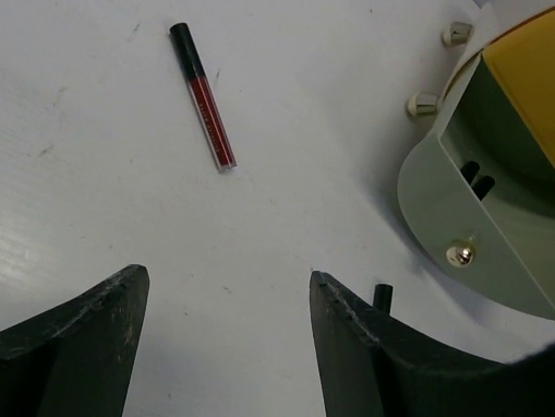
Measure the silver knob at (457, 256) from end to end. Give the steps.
Real span ≈ 2.3 cm
Edges: (450, 264), (471, 243)
Apparent span = √((471 - 450)² + (264 - 243)²) = 30 px
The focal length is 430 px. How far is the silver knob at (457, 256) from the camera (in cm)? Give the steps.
Depth = focal length × real span / apparent span = 430 × 2.3 / 30 = 33.0 cm
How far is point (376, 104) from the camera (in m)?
0.40
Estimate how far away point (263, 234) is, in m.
0.31
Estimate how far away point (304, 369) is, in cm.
31.9
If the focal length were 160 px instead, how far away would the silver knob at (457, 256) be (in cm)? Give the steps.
Depth = focal length × real span / apparent span = 160 × 2.3 / 30 = 12.3 cm
